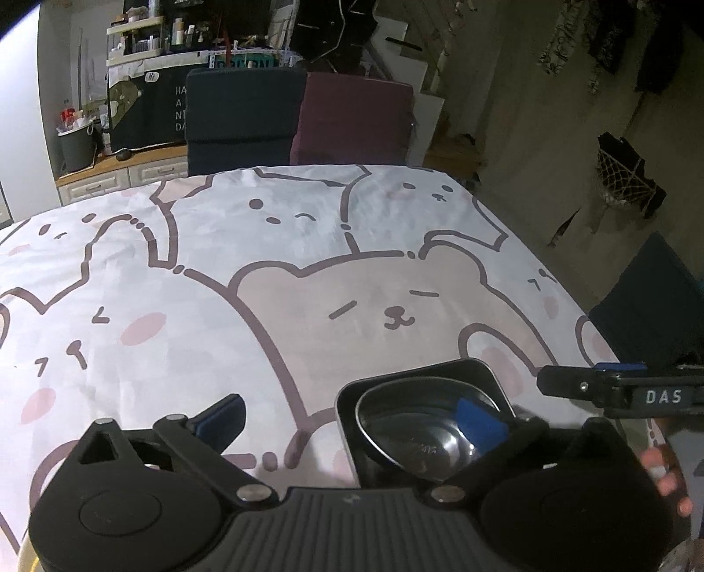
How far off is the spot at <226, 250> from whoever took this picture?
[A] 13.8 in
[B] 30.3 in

[A] 13.8 in

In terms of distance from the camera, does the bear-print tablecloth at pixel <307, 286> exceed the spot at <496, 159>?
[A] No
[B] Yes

[A] No

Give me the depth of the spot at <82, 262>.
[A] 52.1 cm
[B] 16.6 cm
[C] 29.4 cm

[C] 29.4 cm

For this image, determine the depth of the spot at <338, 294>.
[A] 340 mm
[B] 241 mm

[A] 340 mm

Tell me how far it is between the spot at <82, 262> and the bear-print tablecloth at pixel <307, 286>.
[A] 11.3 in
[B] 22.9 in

[A] 11.3 in

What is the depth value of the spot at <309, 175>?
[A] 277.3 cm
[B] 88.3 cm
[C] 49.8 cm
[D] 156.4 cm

[C] 49.8 cm

